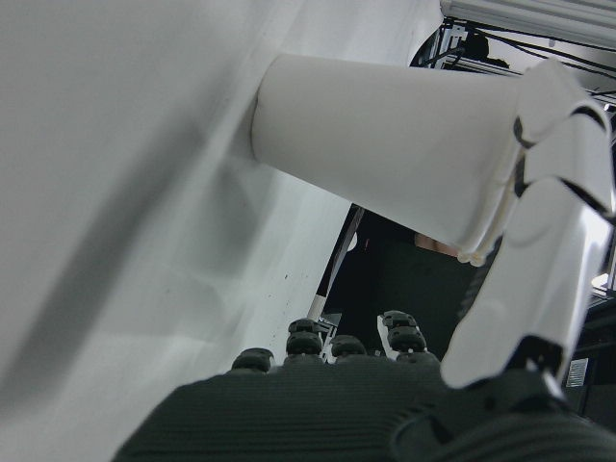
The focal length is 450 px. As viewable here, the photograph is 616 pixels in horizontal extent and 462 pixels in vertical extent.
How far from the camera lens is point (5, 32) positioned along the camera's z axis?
0.083 meters

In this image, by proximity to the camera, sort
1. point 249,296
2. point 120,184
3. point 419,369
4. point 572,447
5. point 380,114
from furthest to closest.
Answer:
point 249,296
point 380,114
point 120,184
point 419,369
point 572,447

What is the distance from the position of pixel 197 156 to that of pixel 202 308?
82mm

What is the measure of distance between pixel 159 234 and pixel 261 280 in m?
0.138

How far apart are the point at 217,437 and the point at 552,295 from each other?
0.067 metres

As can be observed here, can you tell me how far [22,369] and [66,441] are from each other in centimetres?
4.3

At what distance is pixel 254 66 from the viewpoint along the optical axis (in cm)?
18.3

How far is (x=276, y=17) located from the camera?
18.8 centimetres

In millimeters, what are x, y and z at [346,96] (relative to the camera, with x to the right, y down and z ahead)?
(15, -55, 178)

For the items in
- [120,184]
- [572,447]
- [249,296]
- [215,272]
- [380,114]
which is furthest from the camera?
[249,296]

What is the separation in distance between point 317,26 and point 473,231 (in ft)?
0.459

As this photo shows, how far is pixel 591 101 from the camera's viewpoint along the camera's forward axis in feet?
0.326

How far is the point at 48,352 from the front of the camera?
123 mm

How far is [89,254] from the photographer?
125 mm

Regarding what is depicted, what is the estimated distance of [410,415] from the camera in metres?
0.086

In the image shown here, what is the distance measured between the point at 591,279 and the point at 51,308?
0.127m

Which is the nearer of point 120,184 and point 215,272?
point 120,184

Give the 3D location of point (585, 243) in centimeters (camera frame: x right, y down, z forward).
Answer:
(5.1, 0.2, 8.2)

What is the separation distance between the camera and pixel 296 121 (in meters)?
0.186

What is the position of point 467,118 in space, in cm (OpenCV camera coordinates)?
(5.6, -4.1, 15.9)

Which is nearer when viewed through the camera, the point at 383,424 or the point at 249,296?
the point at 383,424

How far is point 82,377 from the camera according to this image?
5.56 inches

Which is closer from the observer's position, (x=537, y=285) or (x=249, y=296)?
(x=537, y=285)
